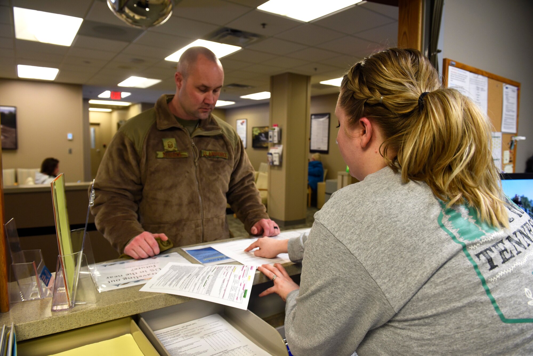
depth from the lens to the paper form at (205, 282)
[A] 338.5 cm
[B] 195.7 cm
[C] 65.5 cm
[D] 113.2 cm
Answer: D
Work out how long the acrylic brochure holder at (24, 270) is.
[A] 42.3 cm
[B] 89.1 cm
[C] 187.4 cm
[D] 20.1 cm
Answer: D
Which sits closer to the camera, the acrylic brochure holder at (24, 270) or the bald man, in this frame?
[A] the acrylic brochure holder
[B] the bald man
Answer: A
